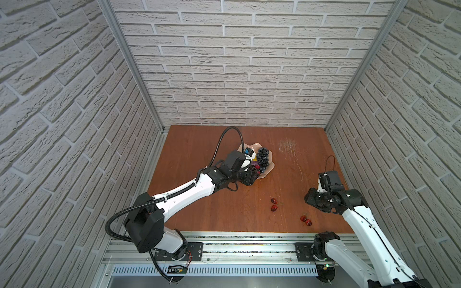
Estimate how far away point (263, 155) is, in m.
0.991
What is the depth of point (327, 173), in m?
0.632
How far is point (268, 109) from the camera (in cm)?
117.4
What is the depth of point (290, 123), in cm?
126.9
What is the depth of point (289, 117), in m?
1.222
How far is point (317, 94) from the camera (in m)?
1.084
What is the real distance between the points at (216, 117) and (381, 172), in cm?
96.7
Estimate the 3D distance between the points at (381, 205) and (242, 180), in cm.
67.2
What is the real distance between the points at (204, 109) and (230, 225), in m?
0.735
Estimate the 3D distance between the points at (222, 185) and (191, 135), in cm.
69.1
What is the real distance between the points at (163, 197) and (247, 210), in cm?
52.1
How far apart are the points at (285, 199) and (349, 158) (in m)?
0.493
